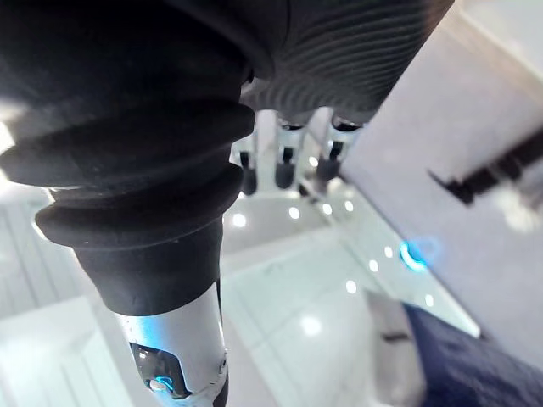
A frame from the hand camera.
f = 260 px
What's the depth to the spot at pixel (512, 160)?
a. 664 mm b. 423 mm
b
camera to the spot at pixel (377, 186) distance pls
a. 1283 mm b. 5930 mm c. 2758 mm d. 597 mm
d
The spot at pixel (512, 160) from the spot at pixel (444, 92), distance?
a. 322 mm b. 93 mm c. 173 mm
c
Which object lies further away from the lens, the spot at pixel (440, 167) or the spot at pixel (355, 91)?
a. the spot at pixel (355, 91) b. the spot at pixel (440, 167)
b
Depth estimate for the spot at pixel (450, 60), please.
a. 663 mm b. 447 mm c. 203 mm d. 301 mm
b
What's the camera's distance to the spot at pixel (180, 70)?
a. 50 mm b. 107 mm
a
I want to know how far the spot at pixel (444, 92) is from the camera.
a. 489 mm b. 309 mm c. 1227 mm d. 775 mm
a
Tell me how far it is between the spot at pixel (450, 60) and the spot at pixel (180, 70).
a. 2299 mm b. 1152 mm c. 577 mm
c
